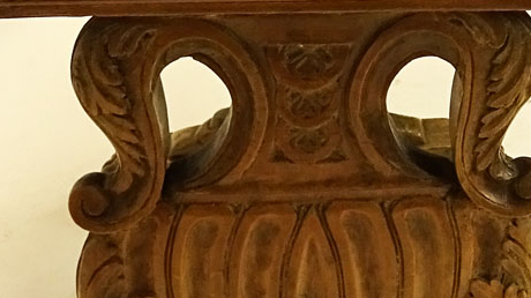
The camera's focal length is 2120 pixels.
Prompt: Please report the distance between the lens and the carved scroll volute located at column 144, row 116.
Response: 1.84 m

